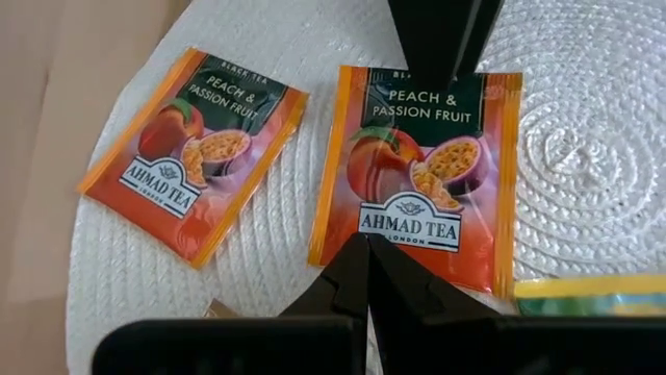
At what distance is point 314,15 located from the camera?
0.480 ft

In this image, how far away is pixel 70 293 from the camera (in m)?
0.11

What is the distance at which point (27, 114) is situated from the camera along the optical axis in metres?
0.15

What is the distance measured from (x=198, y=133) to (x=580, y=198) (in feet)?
0.44

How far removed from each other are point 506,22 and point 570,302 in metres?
0.11

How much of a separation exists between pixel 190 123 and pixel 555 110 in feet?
0.44

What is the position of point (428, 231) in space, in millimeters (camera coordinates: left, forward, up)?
(-26, 100, -13)

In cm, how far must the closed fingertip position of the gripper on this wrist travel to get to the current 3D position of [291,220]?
2.7

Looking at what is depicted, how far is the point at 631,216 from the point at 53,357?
0.19 metres

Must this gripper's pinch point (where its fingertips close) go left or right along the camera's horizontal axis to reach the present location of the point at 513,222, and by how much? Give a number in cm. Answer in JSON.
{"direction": "right", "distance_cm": 4.1}

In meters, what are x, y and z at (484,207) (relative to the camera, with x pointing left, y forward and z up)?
(-0.044, 0.101, -0.006)

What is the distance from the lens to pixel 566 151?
0.11 metres

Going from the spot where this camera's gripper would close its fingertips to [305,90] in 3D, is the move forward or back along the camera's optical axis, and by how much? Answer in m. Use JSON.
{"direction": "forward", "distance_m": 0.022}

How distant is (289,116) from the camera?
123 millimetres

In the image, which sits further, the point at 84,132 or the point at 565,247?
the point at 84,132

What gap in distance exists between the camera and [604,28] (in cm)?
12.9

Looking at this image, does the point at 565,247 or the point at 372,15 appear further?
the point at 372,15

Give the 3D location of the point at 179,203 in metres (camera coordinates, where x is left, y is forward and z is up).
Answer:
(0.057, 0.120, -0.005)

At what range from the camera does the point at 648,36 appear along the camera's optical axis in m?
0.13

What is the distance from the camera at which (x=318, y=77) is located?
0.13 meters

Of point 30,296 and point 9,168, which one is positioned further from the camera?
point 9,168

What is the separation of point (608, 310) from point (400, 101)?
86mm

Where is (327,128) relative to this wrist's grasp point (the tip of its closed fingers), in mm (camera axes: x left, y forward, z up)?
(15, 12, 40)

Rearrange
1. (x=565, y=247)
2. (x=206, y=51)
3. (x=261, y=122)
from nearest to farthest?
(x=565, y=247)
(x=261, y=122)
(x=206, y=51)

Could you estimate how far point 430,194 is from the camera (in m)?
0.10

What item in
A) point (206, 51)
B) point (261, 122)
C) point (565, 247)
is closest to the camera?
point (565, 247)

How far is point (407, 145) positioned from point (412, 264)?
0.136 feet
